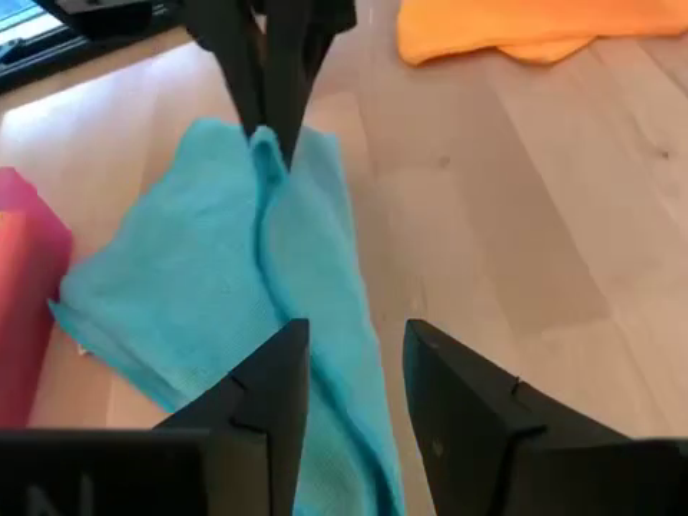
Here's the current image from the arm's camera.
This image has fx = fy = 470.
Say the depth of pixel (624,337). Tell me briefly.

Maybe 0.223 metres.

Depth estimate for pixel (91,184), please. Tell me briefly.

Around 0.397 metres.

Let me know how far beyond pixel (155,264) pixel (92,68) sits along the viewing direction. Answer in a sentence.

It's 0.214 metres deeper.

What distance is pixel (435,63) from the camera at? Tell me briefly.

Maybe 0.363 metres.

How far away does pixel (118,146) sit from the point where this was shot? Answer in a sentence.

Pixel (118,146) sits about 0.415 metres away.

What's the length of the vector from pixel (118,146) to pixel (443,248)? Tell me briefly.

0.317 metres or so.

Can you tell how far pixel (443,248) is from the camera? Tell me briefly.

Depth: 0.273 metres.

